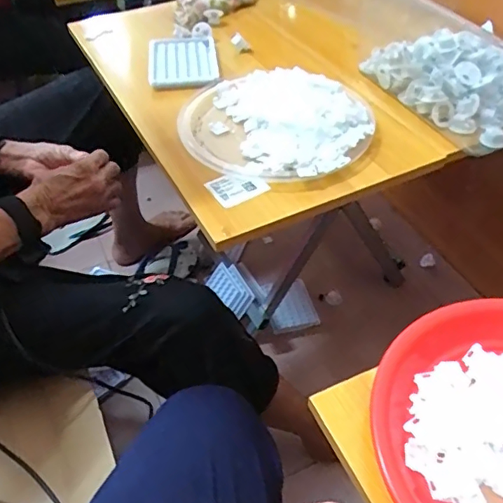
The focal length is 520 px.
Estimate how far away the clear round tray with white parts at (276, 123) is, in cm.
64.7
